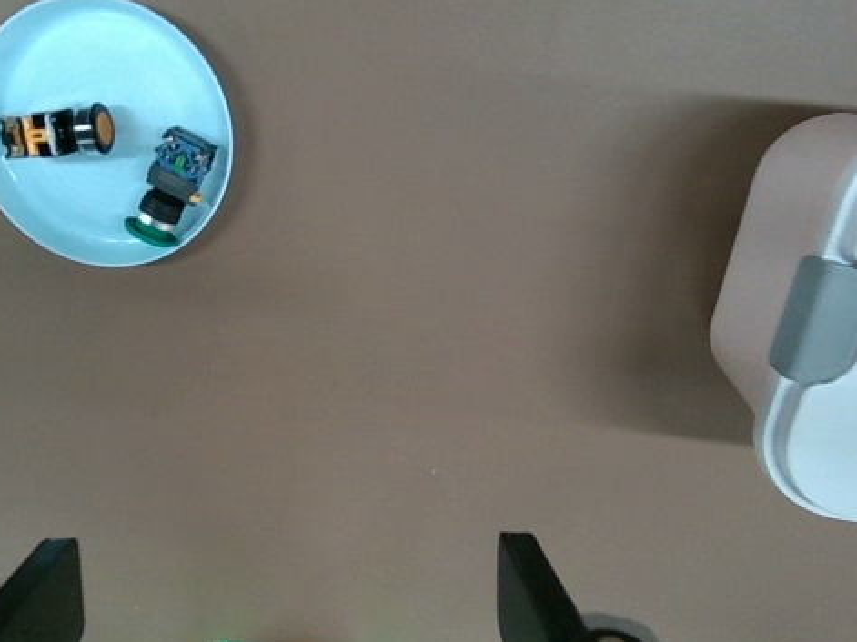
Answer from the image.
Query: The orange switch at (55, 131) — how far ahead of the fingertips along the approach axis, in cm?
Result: 30.9cm
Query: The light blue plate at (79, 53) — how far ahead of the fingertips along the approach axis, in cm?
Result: 33.3cm
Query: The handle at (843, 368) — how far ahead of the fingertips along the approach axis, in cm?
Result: 19.8cm
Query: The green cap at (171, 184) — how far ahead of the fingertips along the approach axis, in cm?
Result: 32.4cm
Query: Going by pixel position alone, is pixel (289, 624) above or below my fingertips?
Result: below
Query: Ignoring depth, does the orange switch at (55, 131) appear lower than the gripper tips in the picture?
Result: no
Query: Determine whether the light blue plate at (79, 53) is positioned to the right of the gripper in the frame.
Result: no
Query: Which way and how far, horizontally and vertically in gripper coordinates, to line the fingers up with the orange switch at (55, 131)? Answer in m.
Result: left by 0.176m, up by 0.134m
